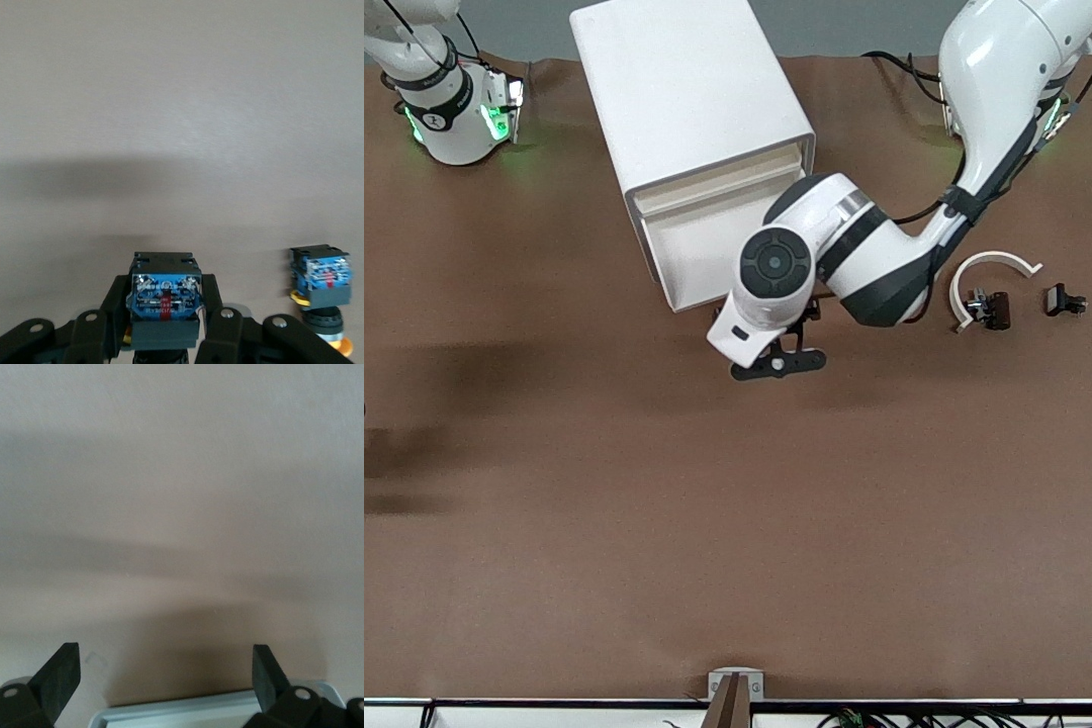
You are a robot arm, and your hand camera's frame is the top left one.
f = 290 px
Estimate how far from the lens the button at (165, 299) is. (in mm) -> About 140 millimeters
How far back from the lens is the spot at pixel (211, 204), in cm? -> About 22.3 centimeters
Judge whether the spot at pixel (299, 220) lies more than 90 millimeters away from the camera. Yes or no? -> Yes
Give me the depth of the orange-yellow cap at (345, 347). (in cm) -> About 21.3 centimeters
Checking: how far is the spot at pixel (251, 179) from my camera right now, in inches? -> About 8.8 inches
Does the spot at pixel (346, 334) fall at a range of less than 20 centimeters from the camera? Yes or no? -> No
